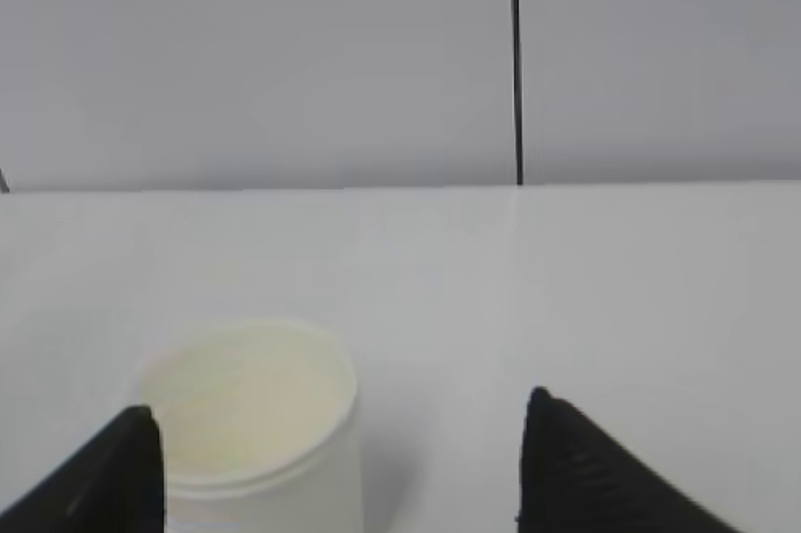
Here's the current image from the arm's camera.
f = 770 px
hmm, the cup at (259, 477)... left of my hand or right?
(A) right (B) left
B
